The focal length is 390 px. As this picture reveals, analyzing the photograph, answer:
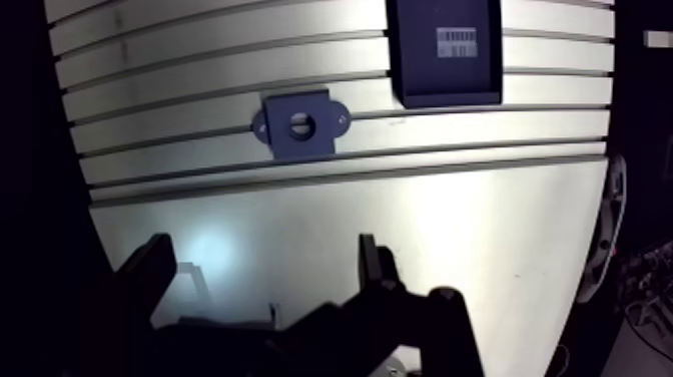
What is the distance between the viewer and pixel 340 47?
426mm

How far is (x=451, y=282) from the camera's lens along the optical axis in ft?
1.844

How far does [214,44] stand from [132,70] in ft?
0.403

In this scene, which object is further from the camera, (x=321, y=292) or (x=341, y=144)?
(x=321, y=292)

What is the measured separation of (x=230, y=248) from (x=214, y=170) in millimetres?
113

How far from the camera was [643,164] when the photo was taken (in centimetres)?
149.7

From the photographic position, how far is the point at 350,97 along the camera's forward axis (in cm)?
45.3

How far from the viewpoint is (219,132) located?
0.475 metres

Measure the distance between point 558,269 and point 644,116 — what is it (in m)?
1.507

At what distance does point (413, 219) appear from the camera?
1.685ft

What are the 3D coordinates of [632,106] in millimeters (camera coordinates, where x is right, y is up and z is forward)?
(1421, 437, 1370)

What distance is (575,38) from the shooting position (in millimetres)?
414

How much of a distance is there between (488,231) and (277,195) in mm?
301

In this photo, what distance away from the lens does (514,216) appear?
0.513 meters

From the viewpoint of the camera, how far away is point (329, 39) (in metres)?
0.427

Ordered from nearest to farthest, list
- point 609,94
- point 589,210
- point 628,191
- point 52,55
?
point 52,55, point 609,94, point 589,210, point 628,191

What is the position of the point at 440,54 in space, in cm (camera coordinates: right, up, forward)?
(12.8, 17.2, 42.3)

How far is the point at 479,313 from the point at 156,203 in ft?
1.756

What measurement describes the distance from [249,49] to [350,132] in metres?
0.161

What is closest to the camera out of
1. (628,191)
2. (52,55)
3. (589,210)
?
(52,55)

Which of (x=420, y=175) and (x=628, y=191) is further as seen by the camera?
(x=628, y=191)

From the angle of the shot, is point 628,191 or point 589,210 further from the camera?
point 628,191

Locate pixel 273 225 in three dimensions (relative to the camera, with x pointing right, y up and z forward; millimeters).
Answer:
(-79, -35, 516)
